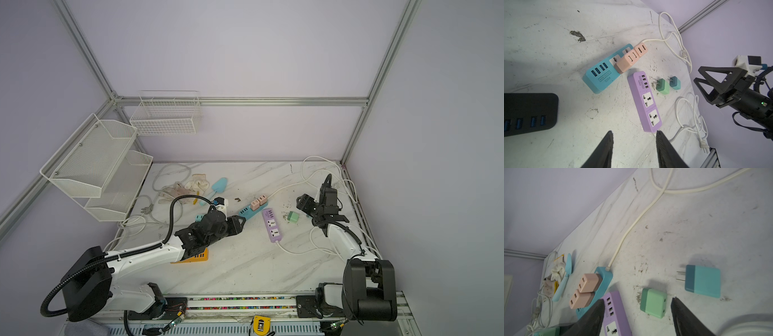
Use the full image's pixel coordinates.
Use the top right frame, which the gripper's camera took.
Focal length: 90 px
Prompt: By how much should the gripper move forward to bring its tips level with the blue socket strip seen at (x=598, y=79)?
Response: 4.5 in or so.

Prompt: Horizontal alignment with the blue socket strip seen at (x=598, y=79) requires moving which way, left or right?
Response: I'm going with left.

